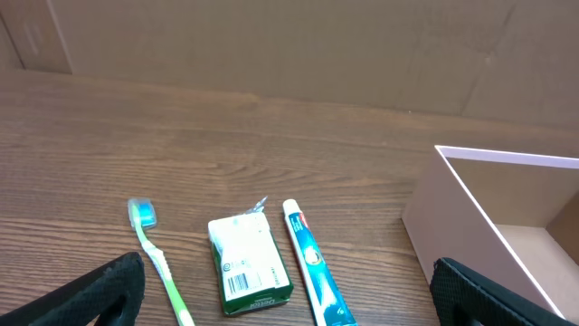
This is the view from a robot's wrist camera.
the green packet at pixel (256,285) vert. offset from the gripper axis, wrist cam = 11.4 cm down
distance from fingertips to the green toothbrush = 25.7 cm
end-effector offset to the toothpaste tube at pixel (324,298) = 2.9 cm to the right, then 13.5 cm down, then 9.9 cm forward
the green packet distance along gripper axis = 9.3 cm
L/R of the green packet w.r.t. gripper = left
